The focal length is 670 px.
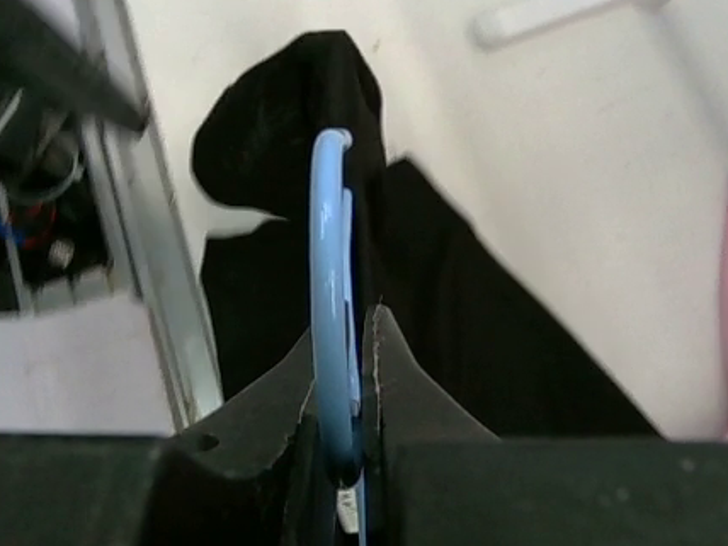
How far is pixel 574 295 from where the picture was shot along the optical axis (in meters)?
0.549

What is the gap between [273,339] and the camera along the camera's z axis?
0.533 meters

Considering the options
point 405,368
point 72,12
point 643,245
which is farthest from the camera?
point 72,12

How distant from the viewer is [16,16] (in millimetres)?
151

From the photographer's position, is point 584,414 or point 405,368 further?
point 584,414

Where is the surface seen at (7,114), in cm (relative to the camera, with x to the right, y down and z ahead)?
(-23.9, -10.6, 44.8)

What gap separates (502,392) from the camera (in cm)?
51.9

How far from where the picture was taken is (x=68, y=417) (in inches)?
20.58

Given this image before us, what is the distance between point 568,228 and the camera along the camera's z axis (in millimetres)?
565

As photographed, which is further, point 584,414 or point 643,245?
point 643,245

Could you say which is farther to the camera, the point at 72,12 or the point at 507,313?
the point at 72,12

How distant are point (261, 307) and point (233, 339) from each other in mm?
33

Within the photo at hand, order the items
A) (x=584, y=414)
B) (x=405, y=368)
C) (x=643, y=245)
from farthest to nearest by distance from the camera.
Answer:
(x=643, y=245) > (x=584, y=414) > (x=405, y=368)

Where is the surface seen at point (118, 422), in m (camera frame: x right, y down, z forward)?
(-0.189, 0.115, 0.522)

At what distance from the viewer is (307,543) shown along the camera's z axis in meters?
0.055

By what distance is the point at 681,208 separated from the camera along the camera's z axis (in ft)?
1.869

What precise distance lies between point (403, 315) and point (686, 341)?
0.234 metres

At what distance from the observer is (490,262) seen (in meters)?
0.552

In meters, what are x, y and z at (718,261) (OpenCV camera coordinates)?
(0.303, -0.010, 0.557)

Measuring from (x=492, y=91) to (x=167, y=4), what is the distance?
315 mm

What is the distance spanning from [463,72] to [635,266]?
0.758 feet

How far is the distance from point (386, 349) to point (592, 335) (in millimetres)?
467

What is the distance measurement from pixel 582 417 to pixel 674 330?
11.2 cm
